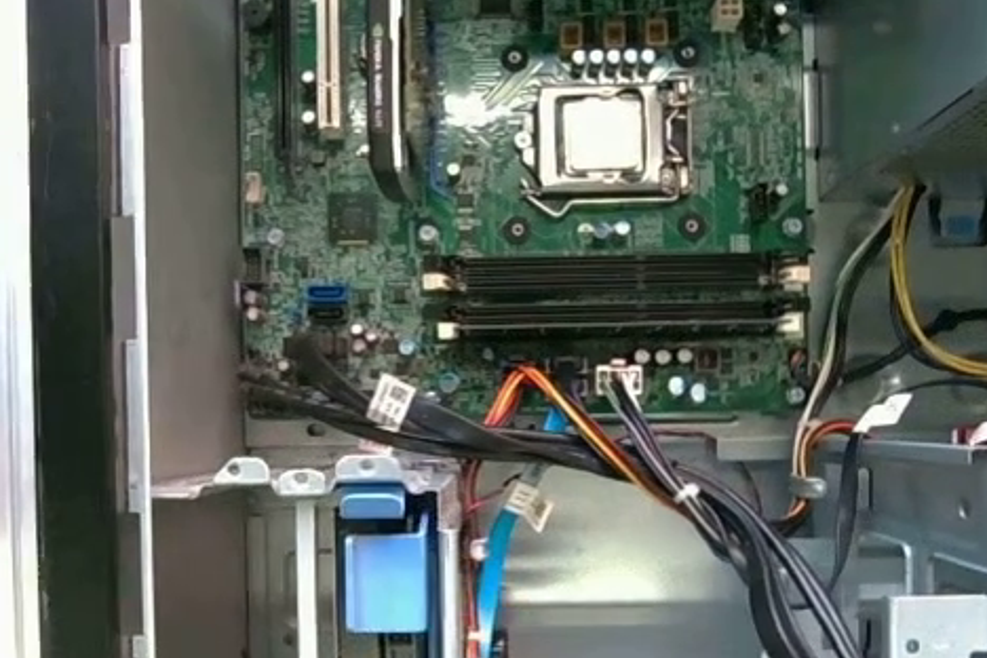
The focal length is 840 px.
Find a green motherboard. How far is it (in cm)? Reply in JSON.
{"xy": [524, 125], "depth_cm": 36.0}
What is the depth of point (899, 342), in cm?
36.8
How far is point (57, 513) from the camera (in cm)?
20.7
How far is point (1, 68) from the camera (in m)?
0.382
